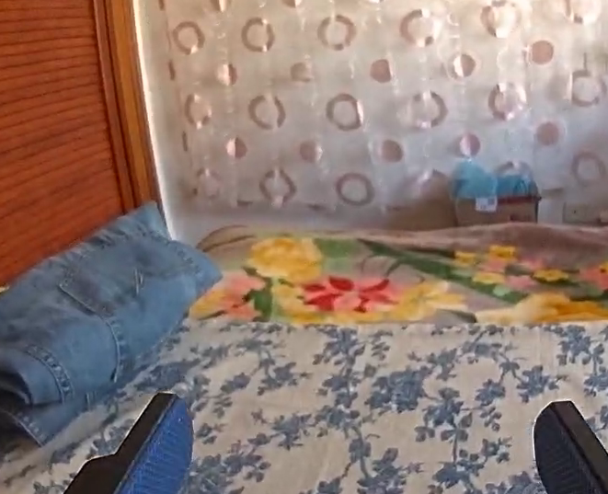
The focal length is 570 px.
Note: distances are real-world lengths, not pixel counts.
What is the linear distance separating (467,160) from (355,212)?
0.499 m

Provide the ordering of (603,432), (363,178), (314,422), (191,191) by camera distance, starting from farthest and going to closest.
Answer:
(191,191)
(363,178)
(314,422)
(603,432)

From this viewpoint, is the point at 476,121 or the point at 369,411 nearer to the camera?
the point at 369,411

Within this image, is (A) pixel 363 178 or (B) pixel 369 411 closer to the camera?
(B) pixel 369 411

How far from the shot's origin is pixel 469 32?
6.344 ft

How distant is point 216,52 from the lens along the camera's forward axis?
2.245 m

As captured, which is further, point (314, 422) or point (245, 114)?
point (245, 114)

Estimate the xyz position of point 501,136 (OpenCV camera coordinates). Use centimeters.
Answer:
(74.4, -42.3, 203.6)

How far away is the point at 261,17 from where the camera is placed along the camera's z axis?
2140mm

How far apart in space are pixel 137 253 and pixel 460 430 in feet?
1.177

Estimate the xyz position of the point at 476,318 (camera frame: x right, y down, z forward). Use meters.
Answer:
(0.341, 0.144, 1.091)

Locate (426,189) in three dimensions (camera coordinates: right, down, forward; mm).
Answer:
(476, -228, 2182)

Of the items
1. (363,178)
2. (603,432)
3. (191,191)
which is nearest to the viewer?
(603,432)

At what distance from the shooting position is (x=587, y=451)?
88 mm

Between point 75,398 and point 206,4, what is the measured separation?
208.9 cm

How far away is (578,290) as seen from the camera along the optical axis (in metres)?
1.124

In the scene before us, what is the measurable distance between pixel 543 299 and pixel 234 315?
0.657 meters

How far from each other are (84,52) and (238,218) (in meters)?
1.266

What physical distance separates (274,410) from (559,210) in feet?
6.135

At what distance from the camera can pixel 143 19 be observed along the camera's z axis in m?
2.289

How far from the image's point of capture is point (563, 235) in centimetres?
134.5

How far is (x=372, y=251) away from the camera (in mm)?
1463

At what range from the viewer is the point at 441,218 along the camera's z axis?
2.194m
